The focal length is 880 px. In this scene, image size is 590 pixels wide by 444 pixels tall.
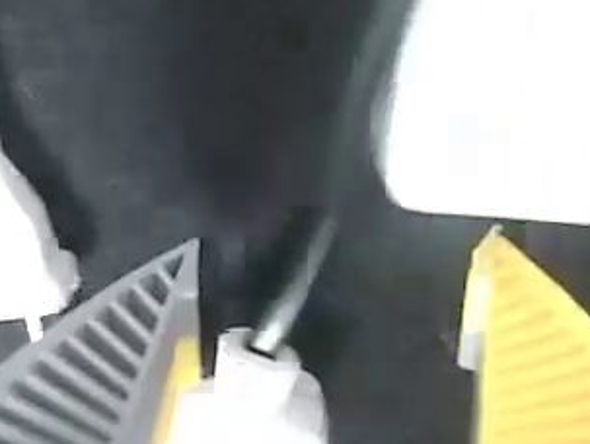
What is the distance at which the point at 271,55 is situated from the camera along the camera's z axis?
125 mm

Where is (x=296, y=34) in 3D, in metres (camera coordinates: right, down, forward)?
(0.000, -0.027, 0.123)

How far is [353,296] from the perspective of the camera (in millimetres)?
142

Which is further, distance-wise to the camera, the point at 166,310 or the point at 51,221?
the point at 51,221

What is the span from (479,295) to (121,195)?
5.5cm

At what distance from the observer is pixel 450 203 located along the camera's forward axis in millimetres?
114

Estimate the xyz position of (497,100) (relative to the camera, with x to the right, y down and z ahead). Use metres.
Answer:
(0.025, -0.015, 0.110)

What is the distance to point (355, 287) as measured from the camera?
0.464 feet

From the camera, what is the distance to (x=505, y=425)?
9.1 cm

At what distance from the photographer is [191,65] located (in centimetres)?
12.5

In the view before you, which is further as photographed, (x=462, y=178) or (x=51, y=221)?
(x=51, y=221)

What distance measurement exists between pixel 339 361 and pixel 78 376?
5.8 cm

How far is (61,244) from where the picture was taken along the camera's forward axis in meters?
0.137

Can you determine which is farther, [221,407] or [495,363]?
[221,407]

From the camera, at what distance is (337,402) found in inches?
5.95

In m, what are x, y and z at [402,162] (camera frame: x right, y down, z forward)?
(0.014, -0.008, 0.113)

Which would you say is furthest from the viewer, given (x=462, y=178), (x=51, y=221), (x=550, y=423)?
(x=51, y=221)

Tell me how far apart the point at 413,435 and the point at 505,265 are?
48 millimetres

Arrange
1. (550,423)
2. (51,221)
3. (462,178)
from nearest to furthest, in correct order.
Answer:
(550,423) < (462,178) < (51,221)

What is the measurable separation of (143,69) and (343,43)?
2.9 cm

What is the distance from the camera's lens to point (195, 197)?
134 mm

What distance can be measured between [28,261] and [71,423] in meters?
0.042
